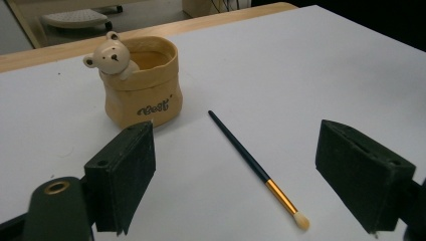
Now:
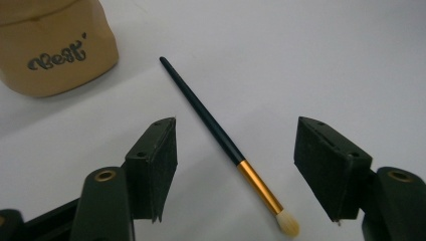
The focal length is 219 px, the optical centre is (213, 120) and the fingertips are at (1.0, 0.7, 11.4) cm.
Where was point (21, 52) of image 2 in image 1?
[138, 104]
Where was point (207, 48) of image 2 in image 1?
[239, 105]
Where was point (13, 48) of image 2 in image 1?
[135, 102]
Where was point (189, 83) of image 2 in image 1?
[228, 127]
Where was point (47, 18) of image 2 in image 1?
[158, 86]
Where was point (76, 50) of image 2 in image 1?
[164, 104]
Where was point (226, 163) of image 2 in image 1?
[257, 181]
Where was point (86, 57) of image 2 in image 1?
[168, 108]
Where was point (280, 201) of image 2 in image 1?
[296, 207]
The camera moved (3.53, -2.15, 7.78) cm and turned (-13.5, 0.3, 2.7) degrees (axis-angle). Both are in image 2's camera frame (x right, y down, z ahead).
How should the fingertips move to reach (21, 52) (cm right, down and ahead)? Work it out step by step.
Same point in image 1: (138, 104)
Lens distortion: small
With the camera's turn undone = (138, 104) rotated by (13.5, -0.3, -2.7) degrees = (131, 54)
Shift in x = 131 - 21 = 110 px
Pixels from centre = 131 - 213 = -82 px
Depth = (focal length · move right - pixels from centre · move ahead) / shift = (219 · 3.53 - (-82) · 7.78) / 110 = (773.07 - (-637.96)) / 110 = 1411.03 / 110 = 12.8 cm
Right of the camera = (x - centre x) · depth / focal length = (21 - 213) · 12.8 / 219 = -11.2 cm
Down from the camera = (y - centre y) · depth / focal length = (52 - 120) · 12.8 / 219 = -4.0 cm
Offset = (right, down, depth) - fingertips = (-11.2, -4.0, 12.8) - (1.0, 0.7, 11.4) = (-12.2, -4.7, 1.4) cm
Between the fingers? no
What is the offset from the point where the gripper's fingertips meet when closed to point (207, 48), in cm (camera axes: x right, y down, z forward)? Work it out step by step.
Same point in image 1: (239, 105)
Lens distortion: small
With the camera's turn undone = (239, 105) rotated by (13.5, -0.3, -2.7) degrees = (237, 50)
Shift in x = 237 - 207 = 30 px
Pixels from centre = 237 - 213 = 24 px
Depth = (focal length · move right - pixels from centre · move ahead) / shift = (219 · 3.53 - 24 · 7.78) / 30 = (773.07 - 186.72) / 30 = 586.35 / 30 = 19.5 cm
Right of the camera = (x - centre x) · depth / focal length = (207 - 213) · 19.5 / 219 = -0.5 cm
Down from the camera = (y - centre y) · depth / focal length = (48 - 120) · 19.5 / 219 = -6.4 cm
Offset = (right, down, depth) - fingertips = (-0.5, -6.4, 19.5) - (1.0, 0.7, 11.4) = (-1.5, -7.1, 8.1) cm
Between the fingers? no
